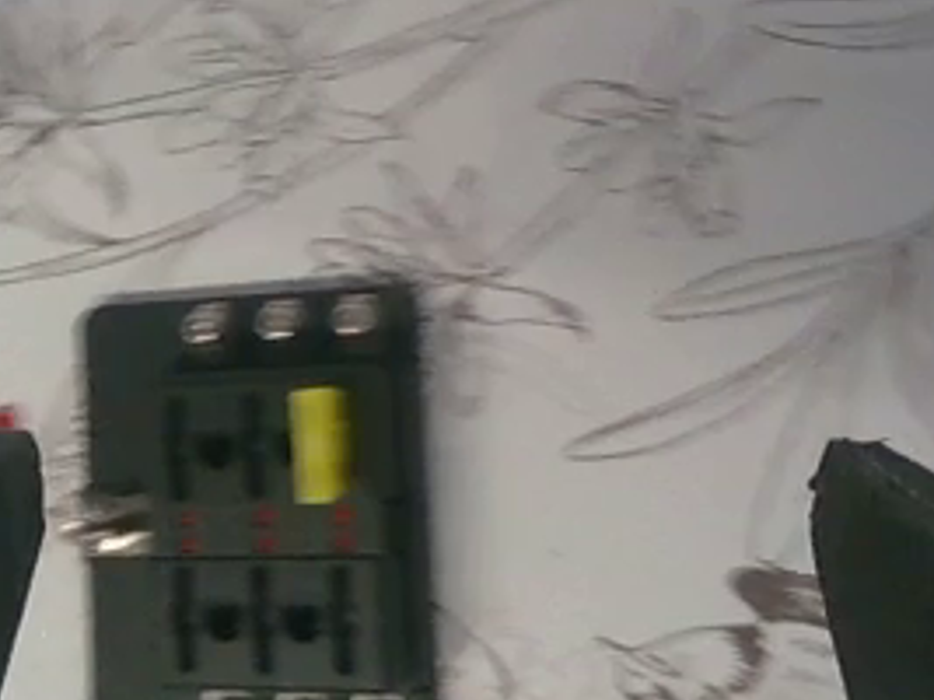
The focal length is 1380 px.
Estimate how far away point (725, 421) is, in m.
0.24
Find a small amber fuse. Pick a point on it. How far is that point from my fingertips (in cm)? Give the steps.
Where the fingertips would meet: pixel (392, 468), depth ≈ 14.9 cm
Small amber fuse: pixel (313, 407), depth ≈ 23.0 cm
Forward = object depth - fingertip depth = 23.0 - 14.9 = 8.1 cm
Right of the fingertips ≈ -1.6 cm
Down from the fingertips ≈ 0.0 cm
Distance = sqrt(forward^2 + right^2 + down^2) = sqrt(8.1^2 + (-1.6)^2 + 0.0^2) = 8.3 cm
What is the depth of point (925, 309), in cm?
22.8
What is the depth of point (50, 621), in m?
0.28
